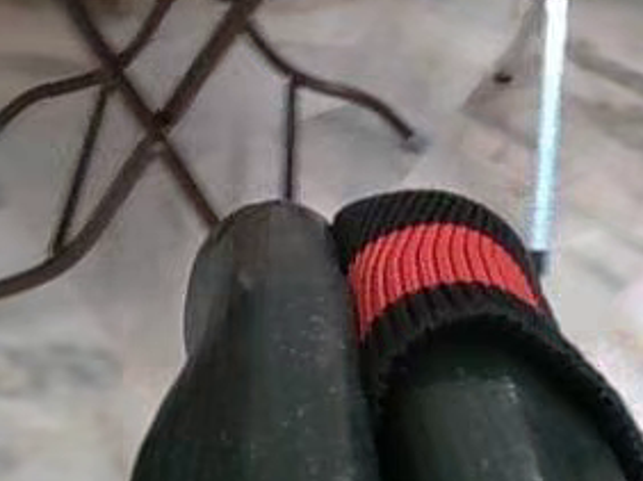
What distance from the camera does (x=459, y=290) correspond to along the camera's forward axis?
7.1cm

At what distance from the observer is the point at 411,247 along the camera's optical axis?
0.078 m

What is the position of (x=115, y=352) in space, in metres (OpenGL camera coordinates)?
(-0.235, -0.126, -1.046)

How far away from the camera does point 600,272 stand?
1.219 meters

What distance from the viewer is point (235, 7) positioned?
0.755 m

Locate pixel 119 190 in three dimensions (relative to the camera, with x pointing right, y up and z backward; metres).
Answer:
(-0.193, 0.049, -0.872)

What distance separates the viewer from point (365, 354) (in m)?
0.068

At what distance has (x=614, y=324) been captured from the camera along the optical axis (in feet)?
3.785

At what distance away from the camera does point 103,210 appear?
2.902ft

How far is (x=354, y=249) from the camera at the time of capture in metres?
0.082

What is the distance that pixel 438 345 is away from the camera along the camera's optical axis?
0.067m

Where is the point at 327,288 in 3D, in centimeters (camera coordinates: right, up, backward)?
(0.0, -0.4, -7.2)
